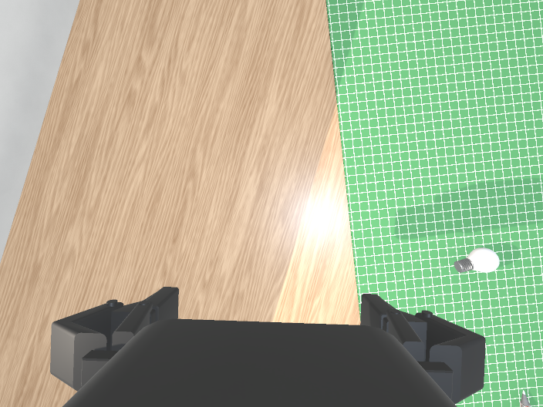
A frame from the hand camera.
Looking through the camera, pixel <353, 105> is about 28 cm away.
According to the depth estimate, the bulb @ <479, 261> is 26 cm from the camera.
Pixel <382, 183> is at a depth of 28 cm.
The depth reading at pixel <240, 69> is 29 cm.
